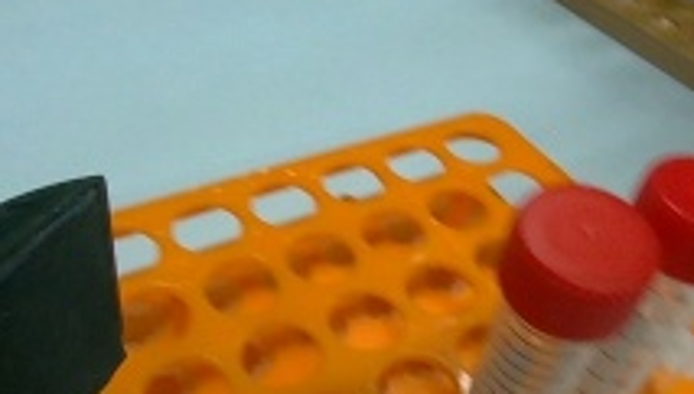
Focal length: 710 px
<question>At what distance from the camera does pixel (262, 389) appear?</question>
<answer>15.6 centimeters</answer>
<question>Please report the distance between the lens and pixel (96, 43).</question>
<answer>33.9 centimeters</answer>
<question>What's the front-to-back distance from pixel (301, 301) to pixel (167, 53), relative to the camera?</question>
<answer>16.4 centimeters</answer>
